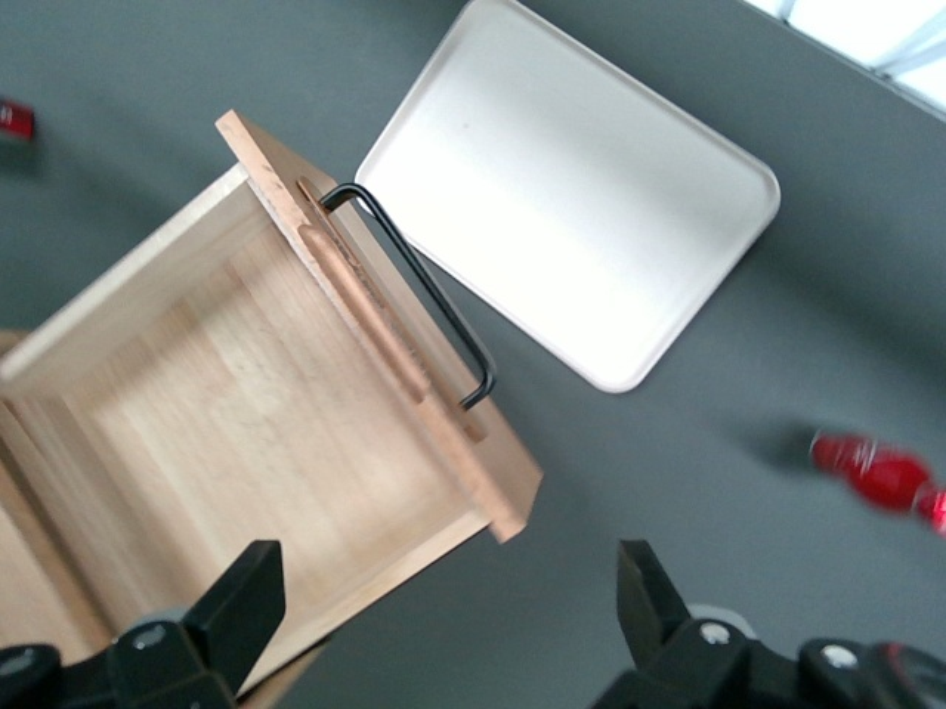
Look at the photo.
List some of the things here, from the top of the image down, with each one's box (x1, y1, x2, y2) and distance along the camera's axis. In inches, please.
white rectangular tray: [358, 0, 779, 393]; 23.4 in
wooden drawer cabinet: [0, 112, 541, 684]; 17.0 in
red bottle: [810, 433, 946, 536]; 17.0 in

